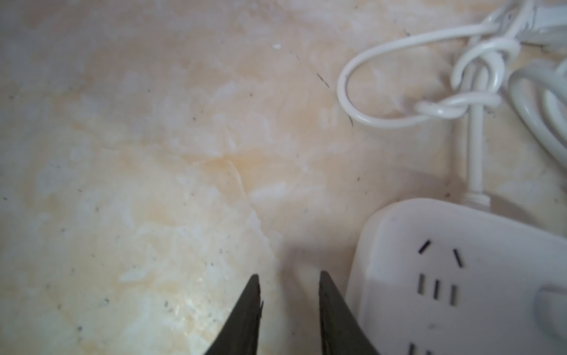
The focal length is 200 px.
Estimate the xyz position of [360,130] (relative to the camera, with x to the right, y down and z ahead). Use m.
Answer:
(0.050, -0.027, 0.135)

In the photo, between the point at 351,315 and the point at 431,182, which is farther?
the point at 431,182

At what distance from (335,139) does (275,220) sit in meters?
0.064

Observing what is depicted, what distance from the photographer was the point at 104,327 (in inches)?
4.63

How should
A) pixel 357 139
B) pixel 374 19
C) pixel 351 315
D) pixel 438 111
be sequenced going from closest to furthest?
pixel 351 315 → pixel 438 111 → pixel 357 139 → pixel 374 19

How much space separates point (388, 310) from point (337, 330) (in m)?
0.034

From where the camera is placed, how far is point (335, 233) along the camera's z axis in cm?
12.0

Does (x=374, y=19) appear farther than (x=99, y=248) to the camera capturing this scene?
Yes

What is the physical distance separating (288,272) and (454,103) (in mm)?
130

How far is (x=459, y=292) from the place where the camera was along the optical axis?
0.082 m

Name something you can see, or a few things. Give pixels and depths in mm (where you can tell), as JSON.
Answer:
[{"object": "knotted white cord", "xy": [430, 101]}, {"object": "white power strip", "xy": [460, 277], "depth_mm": 83}]

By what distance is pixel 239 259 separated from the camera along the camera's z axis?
0.120m

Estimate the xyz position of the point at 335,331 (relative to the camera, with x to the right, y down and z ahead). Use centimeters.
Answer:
(1.6, 4.9, 6.5)

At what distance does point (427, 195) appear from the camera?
0.121 metres

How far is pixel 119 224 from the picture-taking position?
0.434 feet

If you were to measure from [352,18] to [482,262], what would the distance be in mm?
171

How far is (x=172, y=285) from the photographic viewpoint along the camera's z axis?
120 mm

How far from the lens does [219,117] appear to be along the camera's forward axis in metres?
0.147
